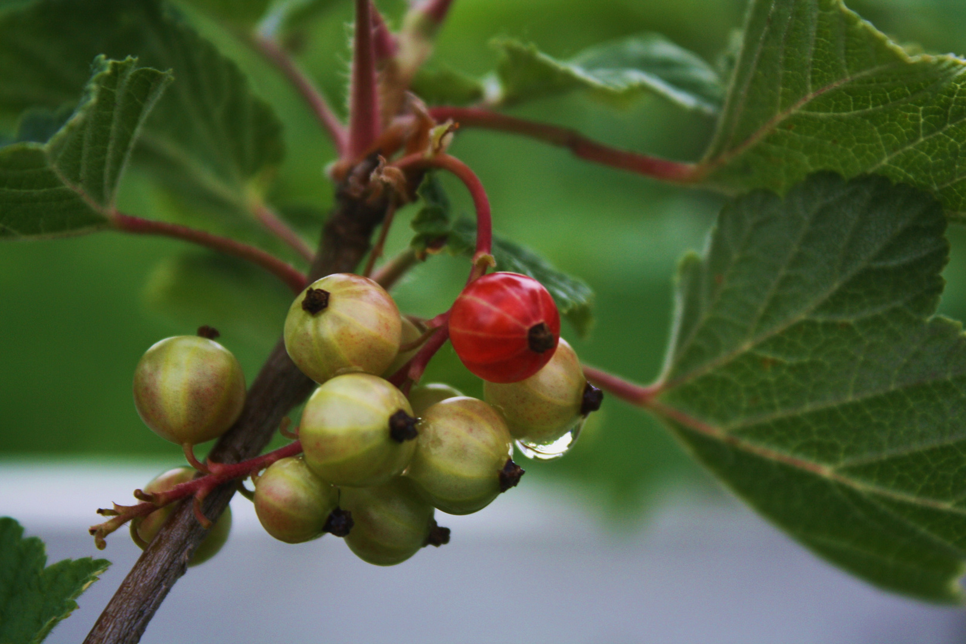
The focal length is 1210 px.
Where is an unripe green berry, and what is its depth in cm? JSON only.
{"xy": [461, 455], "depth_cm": 8.1}
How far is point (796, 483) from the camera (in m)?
0.11
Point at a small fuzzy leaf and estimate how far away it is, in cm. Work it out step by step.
Location: (612, 73)
Edges: (498, 68), (719, 78)
Size in pixels = √((719 - 498)² + (78 - 68)²) = 221 px
True size ≈ 2.3 cm
Depth = focal length · true size / size in pixels = 1210 · 2.3 / 221 = 12.6 cm
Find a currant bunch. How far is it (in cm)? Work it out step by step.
Location: (378, 411)
Edges: (155, 430), (595, 388)
Size in pixels = √((595 - 155)² + (430 - 388)²) = 442 px
True size ≈ 3.0 cm
Depth = focal length · true size / size in pixels = 1210 · 3.0 / 442 = 8.2 cm
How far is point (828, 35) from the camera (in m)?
0.09
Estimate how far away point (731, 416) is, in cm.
11.5
